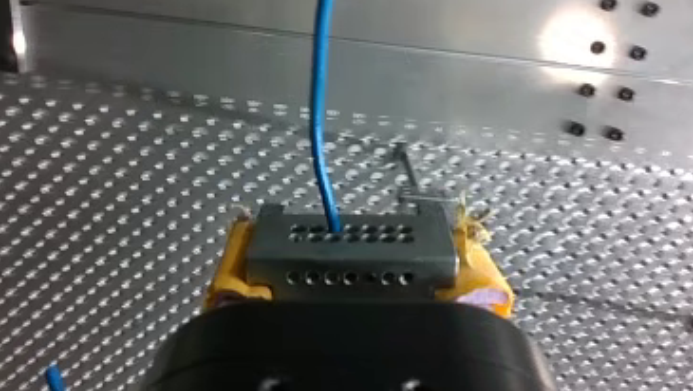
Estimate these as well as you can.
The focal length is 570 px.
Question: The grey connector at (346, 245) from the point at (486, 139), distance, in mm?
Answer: 346 mm

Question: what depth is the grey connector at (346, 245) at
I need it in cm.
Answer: 11.7 cm

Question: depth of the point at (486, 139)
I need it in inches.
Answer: 17.4 in

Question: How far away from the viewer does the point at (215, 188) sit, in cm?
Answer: 45.7 cm

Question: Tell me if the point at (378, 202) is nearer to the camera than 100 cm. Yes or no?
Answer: yes

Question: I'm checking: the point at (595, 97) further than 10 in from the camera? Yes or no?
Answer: yes

